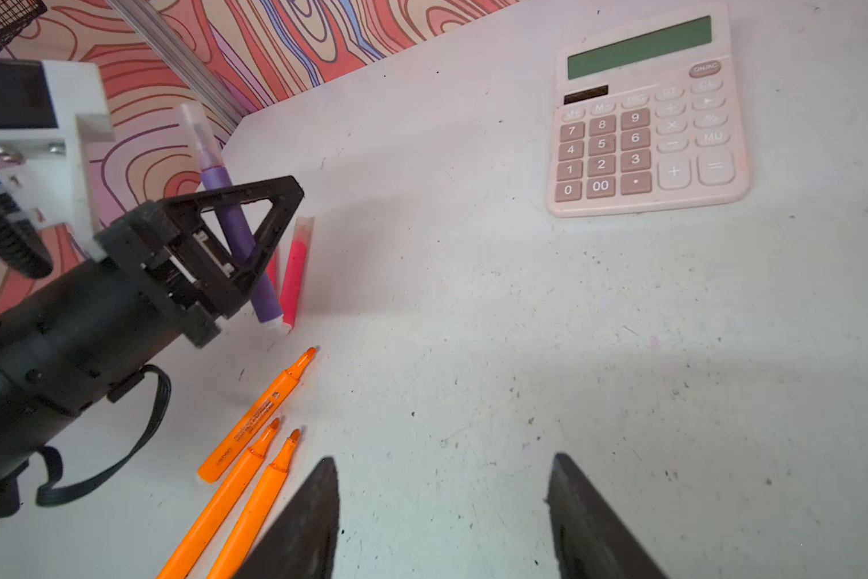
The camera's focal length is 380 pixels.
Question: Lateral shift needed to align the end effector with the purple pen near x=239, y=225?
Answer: That's 4.6 inches to the left.

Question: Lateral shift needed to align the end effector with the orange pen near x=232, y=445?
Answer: That's 6.1 inches to the left.

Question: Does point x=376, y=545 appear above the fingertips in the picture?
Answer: No.

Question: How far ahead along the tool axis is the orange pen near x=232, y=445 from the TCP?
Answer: 5.6 inches along the approach axis.

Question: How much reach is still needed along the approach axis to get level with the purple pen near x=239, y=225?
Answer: Around 6.1 inches to go.

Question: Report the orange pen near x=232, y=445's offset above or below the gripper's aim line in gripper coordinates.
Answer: Go 6.6 inches down.

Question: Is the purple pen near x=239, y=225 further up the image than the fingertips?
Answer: Yes.

